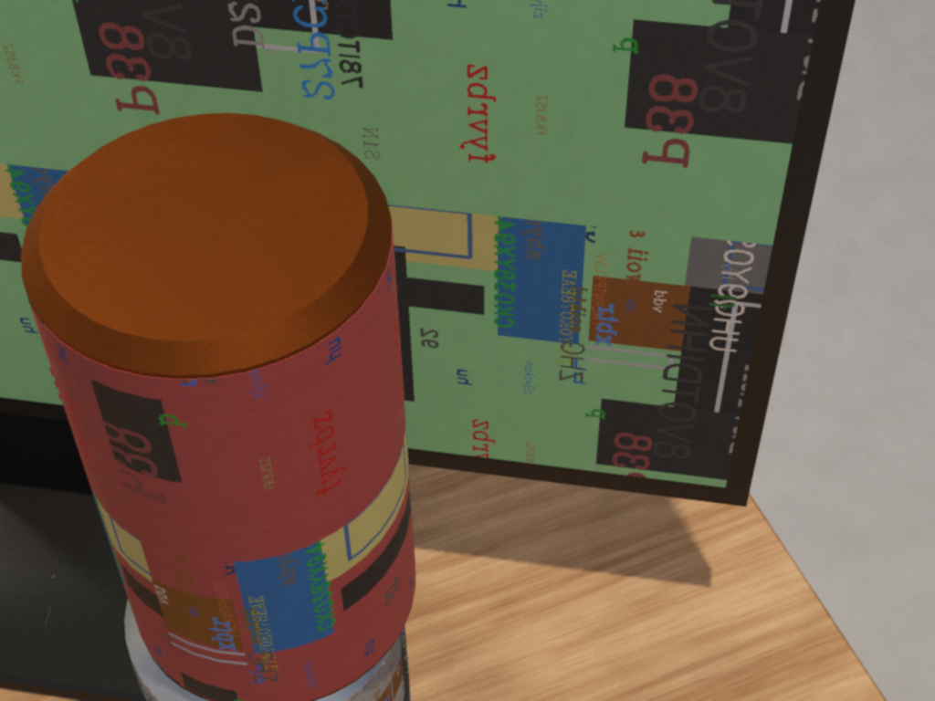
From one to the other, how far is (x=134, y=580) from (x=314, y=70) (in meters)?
0.185

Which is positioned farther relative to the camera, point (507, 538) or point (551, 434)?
point (507, 538)

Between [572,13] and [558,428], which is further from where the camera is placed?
[558,428]

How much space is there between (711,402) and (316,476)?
27.1 centimetres

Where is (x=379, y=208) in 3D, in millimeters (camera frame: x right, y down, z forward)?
(-16, -26, 274)

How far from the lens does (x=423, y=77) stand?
44.0 cm

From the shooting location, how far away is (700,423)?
53.7 centimetres

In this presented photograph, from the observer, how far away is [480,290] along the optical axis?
504 mm

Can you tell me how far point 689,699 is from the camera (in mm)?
598

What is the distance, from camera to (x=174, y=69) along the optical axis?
45.4 centimetres

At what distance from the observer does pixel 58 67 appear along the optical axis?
0.461 m

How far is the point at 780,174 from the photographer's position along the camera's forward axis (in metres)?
0.446

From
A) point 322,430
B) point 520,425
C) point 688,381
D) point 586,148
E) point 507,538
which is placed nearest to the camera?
point 322,430

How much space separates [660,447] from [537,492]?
124mm

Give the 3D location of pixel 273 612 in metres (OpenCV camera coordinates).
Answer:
(-0.039, 0.053, 0.307)

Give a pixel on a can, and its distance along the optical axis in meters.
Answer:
(236, 396), 0.256 meters

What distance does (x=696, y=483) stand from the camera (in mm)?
563

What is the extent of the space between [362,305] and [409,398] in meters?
0.292
